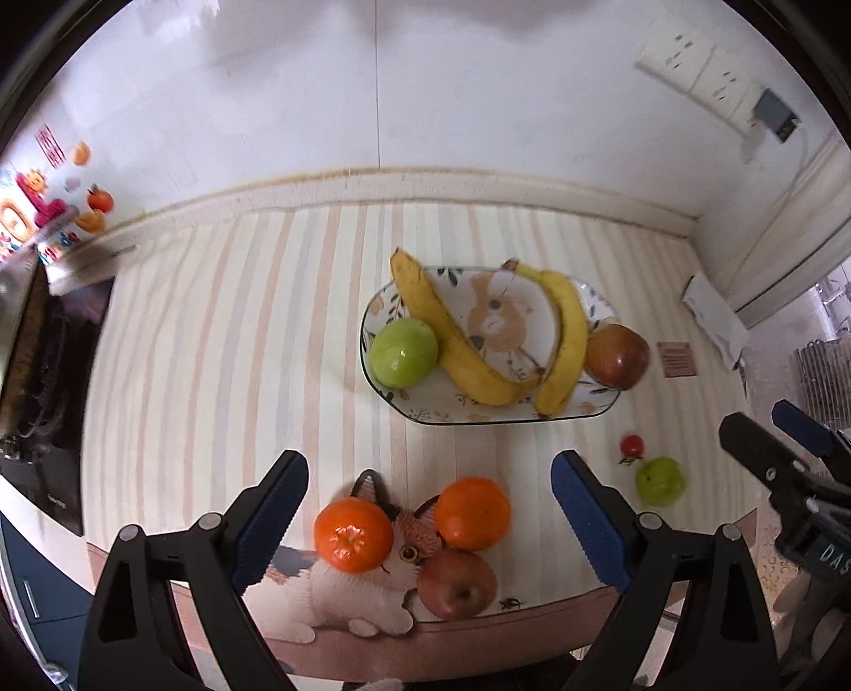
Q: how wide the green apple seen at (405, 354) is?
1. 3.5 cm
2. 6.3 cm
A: 2. 6.3 cm
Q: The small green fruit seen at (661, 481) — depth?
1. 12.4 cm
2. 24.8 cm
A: 2. 24.8 cm
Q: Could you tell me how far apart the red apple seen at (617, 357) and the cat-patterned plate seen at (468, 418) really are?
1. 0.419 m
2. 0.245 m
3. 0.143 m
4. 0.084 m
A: 3. 0.143 m
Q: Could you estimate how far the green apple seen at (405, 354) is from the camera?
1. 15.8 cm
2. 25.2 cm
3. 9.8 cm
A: 2. 25.2 cm
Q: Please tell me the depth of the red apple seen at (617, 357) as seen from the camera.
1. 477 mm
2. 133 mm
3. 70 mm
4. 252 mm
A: 4. 252 mm
